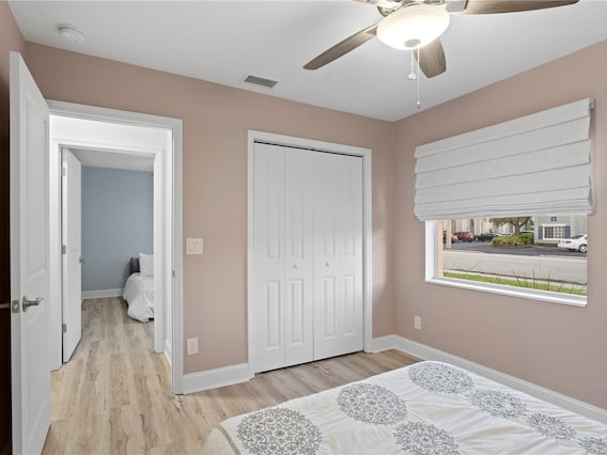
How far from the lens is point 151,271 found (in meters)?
6.27

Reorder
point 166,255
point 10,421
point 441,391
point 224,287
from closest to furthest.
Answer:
point 441,391 → point 10,421 → point 224,287 → point 166,255

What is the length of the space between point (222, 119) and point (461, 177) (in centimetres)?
209

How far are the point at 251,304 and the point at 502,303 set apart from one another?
2.04 metres

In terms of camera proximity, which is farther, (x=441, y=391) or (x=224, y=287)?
(x=224, y=287)

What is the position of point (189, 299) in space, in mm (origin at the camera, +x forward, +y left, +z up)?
(2855, 887, -563)

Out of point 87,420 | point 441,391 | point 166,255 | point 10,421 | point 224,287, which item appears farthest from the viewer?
point 166,255

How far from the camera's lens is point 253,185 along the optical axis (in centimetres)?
317

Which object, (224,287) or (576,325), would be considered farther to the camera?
(224,287)

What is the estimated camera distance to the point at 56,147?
3.27m

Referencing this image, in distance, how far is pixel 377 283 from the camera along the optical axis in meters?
3.84

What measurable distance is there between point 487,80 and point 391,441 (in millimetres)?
2747

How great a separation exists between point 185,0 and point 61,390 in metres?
2.91

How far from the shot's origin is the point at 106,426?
2.34 m

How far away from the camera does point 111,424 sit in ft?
7.76

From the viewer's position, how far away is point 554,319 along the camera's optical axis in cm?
254

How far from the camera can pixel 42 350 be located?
6.84 ft

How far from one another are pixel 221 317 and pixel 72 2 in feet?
7.43

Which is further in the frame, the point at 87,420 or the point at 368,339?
the point at 368,339

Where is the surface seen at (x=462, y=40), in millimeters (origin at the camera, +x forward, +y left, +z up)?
(2271, -995, 1175)

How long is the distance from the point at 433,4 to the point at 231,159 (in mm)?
1958

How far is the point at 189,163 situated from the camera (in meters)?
2.85

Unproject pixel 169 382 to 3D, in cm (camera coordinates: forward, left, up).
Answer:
(300, 110, -127)
